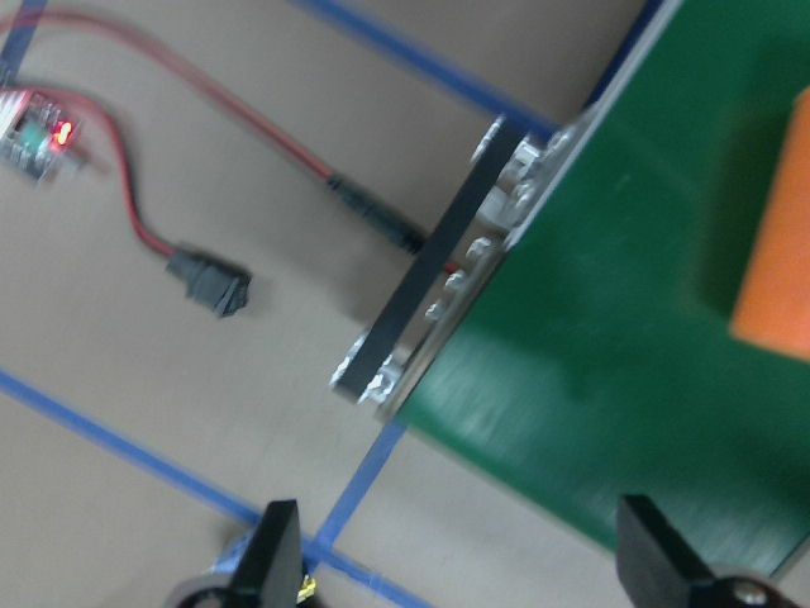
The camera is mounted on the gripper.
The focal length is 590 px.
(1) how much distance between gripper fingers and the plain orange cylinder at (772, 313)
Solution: About 0.128m.
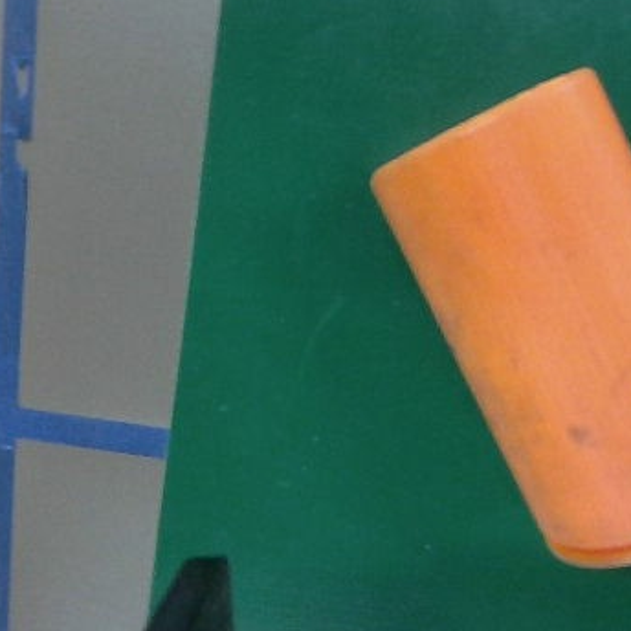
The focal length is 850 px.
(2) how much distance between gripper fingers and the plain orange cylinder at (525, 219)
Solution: About 0.067m.
